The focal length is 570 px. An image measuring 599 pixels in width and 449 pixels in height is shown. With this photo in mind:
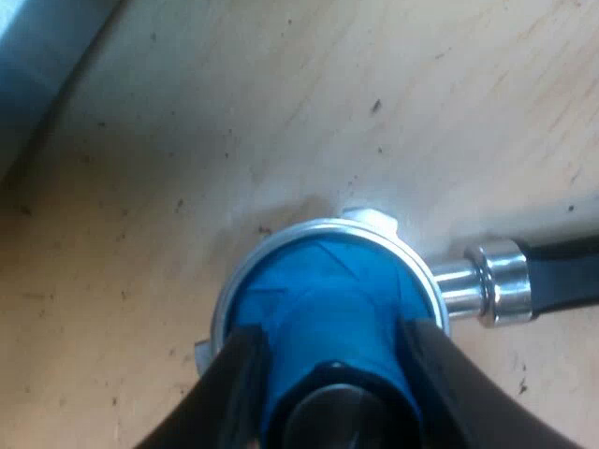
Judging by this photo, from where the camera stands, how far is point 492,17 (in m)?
0.179

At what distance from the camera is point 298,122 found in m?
0.174

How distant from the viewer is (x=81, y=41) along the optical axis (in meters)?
0.160

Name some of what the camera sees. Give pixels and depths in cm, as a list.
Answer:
- blue tamper (318, 290): 12.8 cm
- wooden table (281, 112): 17.3 cm
- metal holder (487, 281): 16.7 cm

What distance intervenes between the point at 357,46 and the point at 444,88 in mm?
30

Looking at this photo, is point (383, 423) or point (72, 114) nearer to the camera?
point (383, 423)

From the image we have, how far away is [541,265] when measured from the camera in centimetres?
16.7

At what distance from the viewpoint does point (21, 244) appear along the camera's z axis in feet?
0.543

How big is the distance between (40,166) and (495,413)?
0.461ft

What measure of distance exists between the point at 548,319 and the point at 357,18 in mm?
116

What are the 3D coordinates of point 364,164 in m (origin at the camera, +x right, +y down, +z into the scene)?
(0.018, -0.023, 0.178)

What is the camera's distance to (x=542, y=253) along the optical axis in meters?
0.170

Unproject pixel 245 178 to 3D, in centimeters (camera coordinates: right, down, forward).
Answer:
(-1.9, -1.9, 17.3)

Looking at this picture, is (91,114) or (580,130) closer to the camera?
(91,114)

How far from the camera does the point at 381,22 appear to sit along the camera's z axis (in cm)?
17.5

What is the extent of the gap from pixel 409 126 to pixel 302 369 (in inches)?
4.24

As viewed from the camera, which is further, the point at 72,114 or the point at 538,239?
the point at 538,239

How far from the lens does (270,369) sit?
0.104 meters
